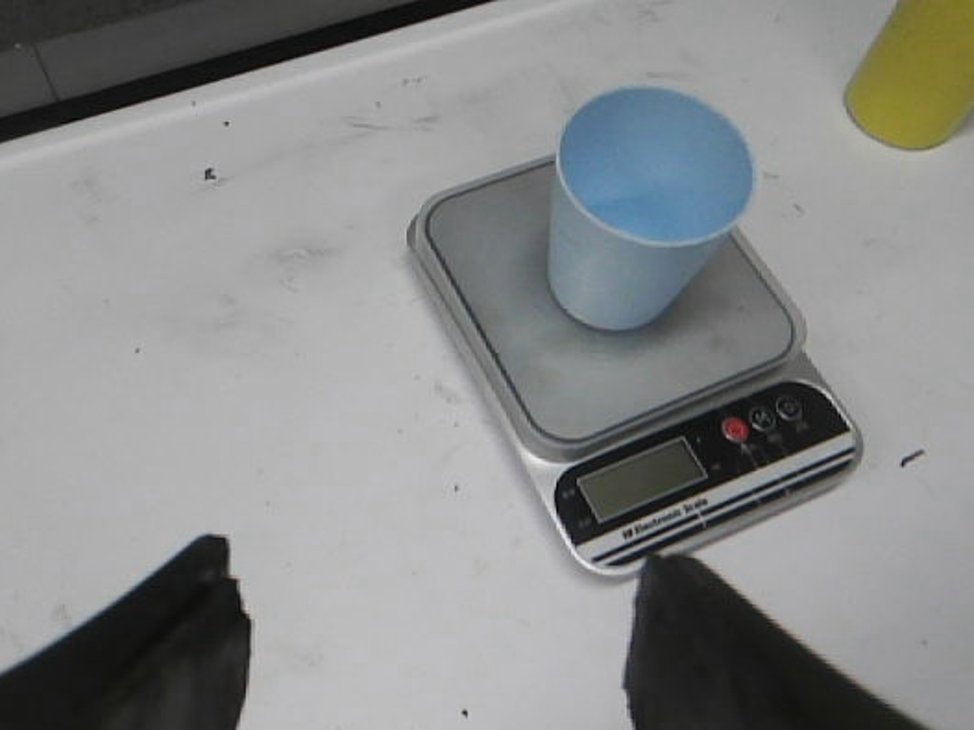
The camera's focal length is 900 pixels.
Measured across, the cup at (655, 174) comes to 71 millimeters.
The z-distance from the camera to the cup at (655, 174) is 378 millimeters.
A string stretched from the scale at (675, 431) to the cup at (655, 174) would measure 111 millimeters.
